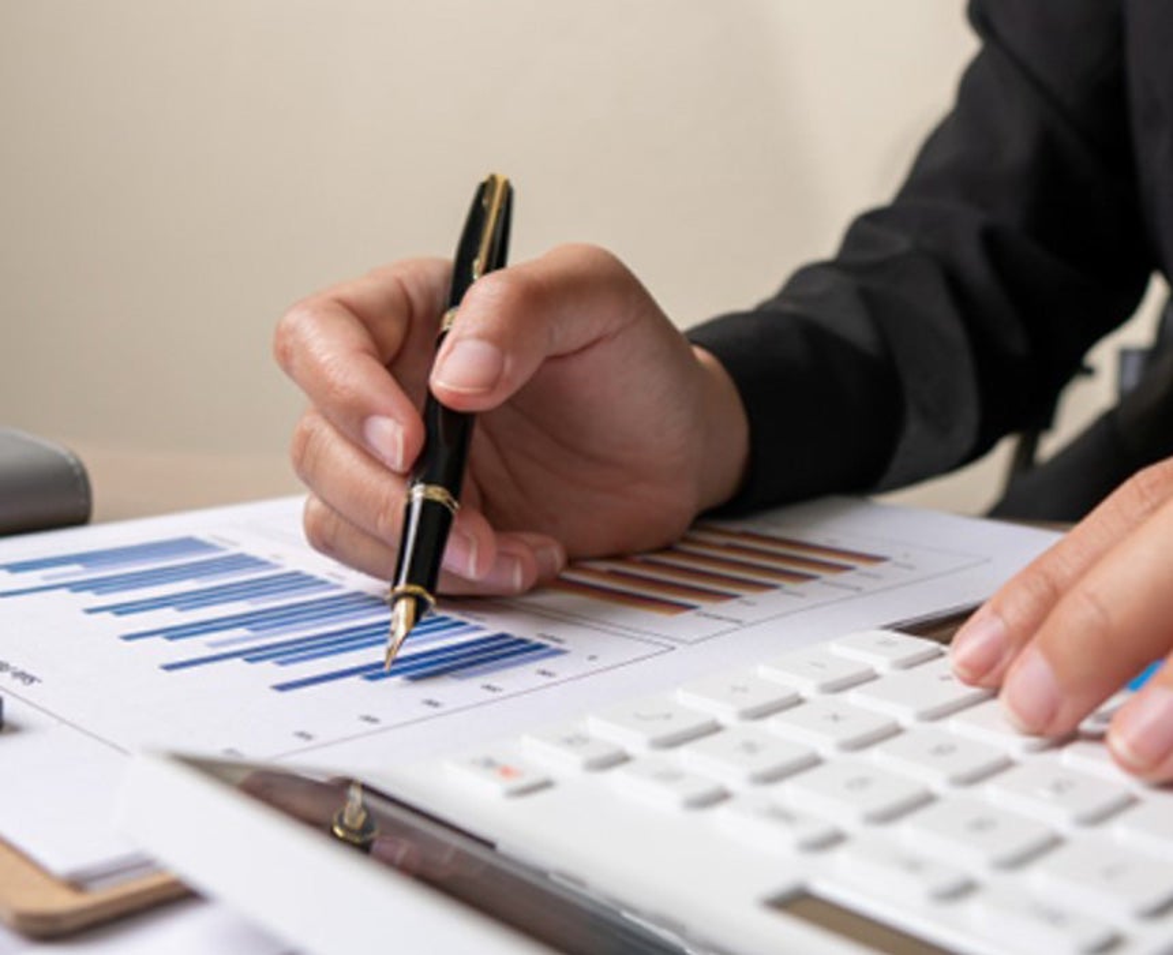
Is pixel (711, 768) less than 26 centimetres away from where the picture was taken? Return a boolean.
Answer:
false
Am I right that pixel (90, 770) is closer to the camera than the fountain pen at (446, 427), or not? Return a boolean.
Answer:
true
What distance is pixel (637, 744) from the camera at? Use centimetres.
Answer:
41 centimetres
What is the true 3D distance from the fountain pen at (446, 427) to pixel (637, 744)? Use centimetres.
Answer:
17 centimetres
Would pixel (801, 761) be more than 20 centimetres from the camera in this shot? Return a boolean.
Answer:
true
